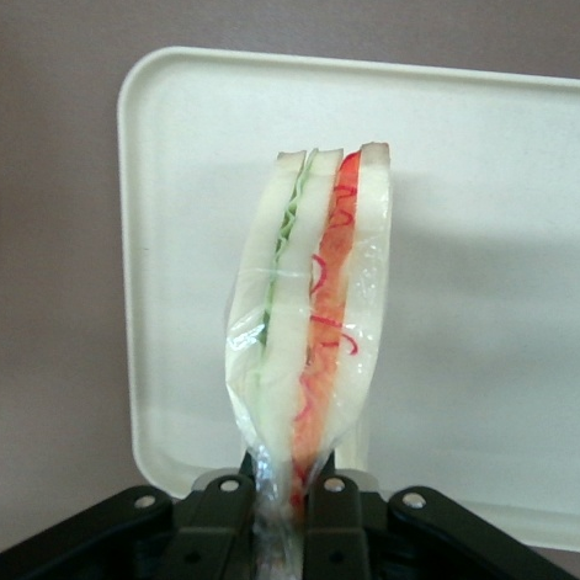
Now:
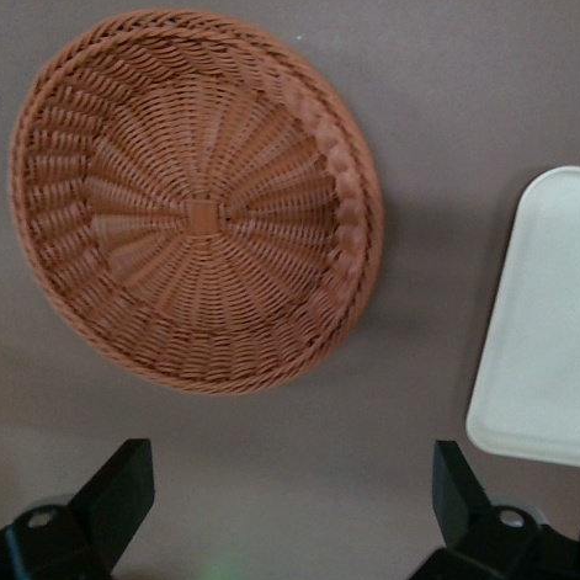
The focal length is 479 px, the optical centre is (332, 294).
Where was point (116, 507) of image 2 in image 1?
on the gripper
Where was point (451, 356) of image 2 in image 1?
[103, 358]
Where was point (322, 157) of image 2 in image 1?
out of view
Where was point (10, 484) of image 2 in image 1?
out of view
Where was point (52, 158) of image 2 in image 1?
out of view
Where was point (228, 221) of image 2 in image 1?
out of view
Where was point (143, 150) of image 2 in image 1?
out of view
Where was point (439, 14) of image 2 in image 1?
out of view
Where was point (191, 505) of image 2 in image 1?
out of view
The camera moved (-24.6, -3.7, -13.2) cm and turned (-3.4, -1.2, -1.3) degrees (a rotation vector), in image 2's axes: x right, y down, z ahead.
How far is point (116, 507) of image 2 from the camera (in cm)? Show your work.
In image 1: it moves with the camera, so can't triangulate
Depth by eye ≈ 12.3 cm
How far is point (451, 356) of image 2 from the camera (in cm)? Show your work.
In image 1: (103, 358)
Lens distortion: small
Without the rotation = (103, 358) rotated by (3.4, 1.2, 1.3) degrees = (115, 324)
Disparity in x = 115 - 451 = -336 px
Pixels from centre = 115 - 332 = -217 px
Depth = (focal length · move right - pixels from centre · move ahead) / disparity = (479 · (-24.6) - (-217) · (-13.2)) / (-336) = (-11783.4 - 2864.4) / (-336) = -14647.8 / (-336) = 43.6 cm
